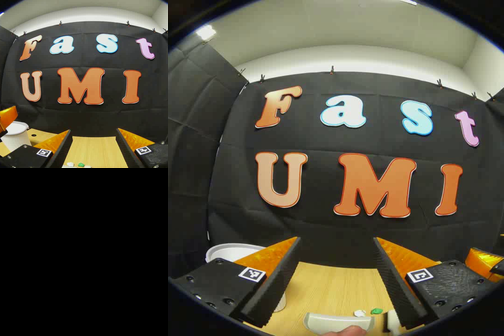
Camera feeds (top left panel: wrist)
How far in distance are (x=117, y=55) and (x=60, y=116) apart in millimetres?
701

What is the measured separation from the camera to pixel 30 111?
0.665 metres

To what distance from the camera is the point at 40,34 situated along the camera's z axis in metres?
0.708

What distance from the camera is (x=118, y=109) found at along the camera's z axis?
0.602 meters

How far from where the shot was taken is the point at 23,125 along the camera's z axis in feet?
1.145

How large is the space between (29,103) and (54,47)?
58.4 centimetres

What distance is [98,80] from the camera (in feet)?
2.013

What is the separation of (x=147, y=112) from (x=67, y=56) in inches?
32.79

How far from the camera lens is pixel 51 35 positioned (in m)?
0.693

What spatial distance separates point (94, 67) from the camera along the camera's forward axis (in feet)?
2.034

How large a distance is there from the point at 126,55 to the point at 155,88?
0.406 m

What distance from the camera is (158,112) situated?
0.553m

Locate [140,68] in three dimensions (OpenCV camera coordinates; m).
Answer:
(0.445, -0.154, 0.598)

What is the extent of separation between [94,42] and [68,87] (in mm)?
447

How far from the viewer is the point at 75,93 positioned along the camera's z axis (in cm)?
62.6

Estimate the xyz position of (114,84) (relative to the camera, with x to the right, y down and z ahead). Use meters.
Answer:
(0.219, 0.003, 0.611)

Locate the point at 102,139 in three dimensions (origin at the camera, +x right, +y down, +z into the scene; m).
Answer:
(0.145, 0.523, 0.594)

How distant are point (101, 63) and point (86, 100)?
32.2 centimetres
